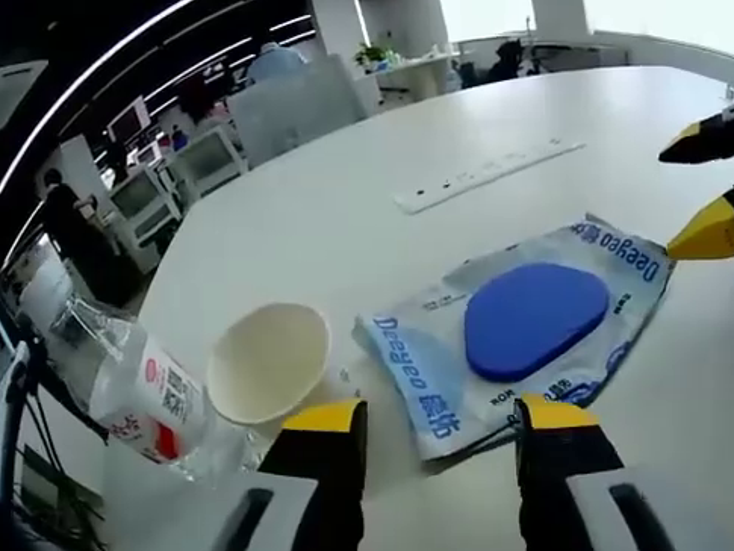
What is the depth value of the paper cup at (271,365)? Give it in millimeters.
~157 millimeters
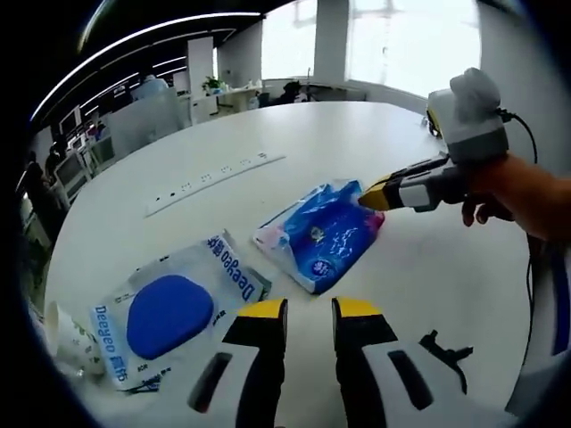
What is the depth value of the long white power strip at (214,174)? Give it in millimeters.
~325 millimeters
